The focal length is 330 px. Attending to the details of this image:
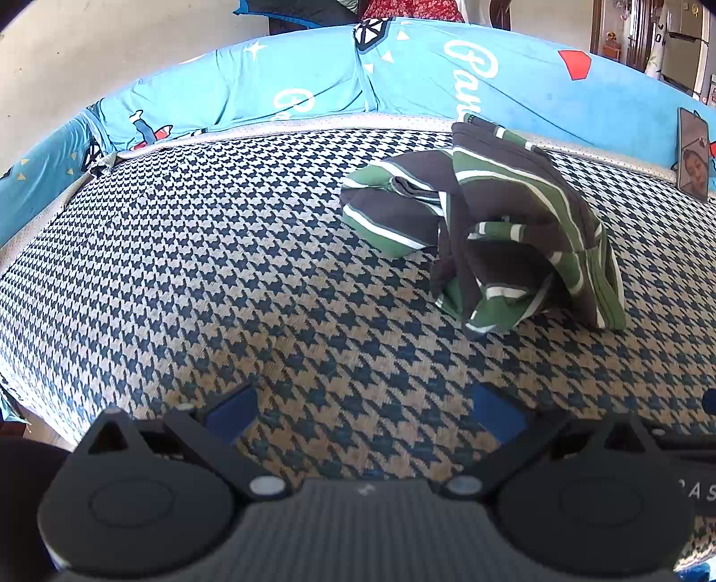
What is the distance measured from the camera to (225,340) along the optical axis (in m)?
0.244

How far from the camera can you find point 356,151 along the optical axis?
0.410 meters

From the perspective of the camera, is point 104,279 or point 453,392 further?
point 104,279

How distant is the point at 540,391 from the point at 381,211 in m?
0.184

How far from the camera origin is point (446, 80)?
1.344 feet

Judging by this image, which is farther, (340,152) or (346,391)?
(340,152)

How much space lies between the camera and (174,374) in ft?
0.742

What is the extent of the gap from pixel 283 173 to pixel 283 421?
1.040 ft

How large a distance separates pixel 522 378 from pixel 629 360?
10.0cm

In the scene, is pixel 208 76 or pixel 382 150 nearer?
pixel 382 150

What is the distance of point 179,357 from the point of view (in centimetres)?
23.7

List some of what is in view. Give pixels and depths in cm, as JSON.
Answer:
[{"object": "houndstooth mat", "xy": [224, 269], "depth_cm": 30.1}]

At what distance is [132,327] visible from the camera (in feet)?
0.856

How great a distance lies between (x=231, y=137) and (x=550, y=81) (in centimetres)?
53.9

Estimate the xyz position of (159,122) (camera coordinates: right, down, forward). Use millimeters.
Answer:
(-444, -401, 535)

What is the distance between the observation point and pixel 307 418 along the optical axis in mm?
201

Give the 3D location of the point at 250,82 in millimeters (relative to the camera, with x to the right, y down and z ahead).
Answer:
(-204, -401, 466)

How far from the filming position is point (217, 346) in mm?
241
